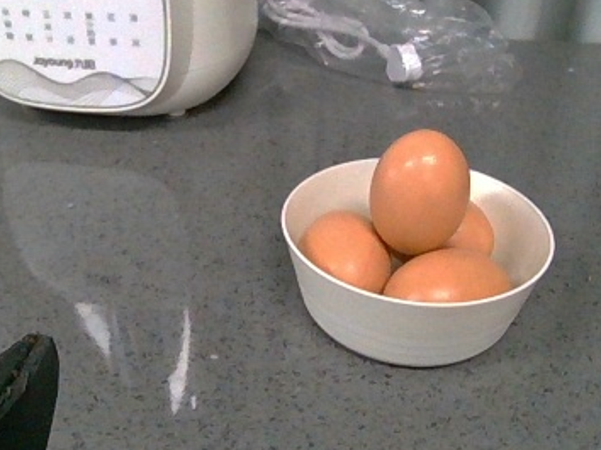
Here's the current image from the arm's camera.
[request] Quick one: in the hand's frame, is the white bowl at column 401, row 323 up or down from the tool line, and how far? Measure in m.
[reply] Shift 0.102 metres down.
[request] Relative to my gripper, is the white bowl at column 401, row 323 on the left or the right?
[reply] My answer: right.
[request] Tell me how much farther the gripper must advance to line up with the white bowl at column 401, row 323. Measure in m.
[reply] 0.128 metres in the pointing direction.
